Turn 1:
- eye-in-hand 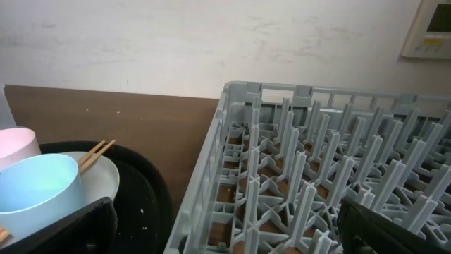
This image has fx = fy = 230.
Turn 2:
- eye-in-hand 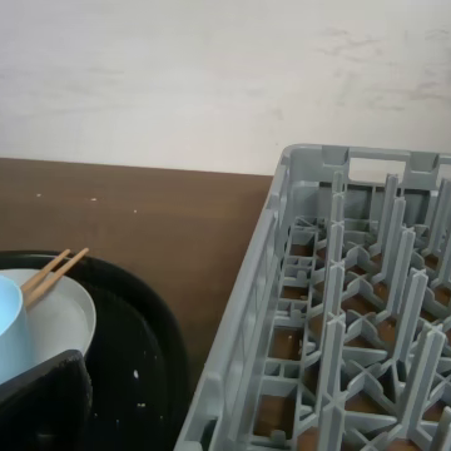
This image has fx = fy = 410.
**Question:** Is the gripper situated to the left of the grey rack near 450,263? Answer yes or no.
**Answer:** yes

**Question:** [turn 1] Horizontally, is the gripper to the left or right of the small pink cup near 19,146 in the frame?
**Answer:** right

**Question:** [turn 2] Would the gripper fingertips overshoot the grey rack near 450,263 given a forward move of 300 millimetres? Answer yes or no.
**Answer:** yes

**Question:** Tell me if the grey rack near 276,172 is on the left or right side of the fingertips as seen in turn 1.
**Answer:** right

